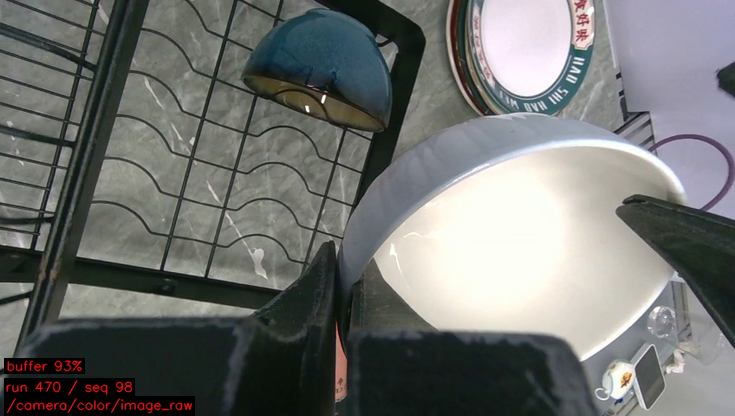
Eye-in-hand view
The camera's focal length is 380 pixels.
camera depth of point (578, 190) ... 14.0 cm
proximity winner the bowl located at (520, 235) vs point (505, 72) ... the bowl located at (520, 235)
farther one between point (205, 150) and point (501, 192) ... point (205, 150)
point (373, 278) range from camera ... 10.4 cm
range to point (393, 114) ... 36.5 cm
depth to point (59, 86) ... 29.1 cm
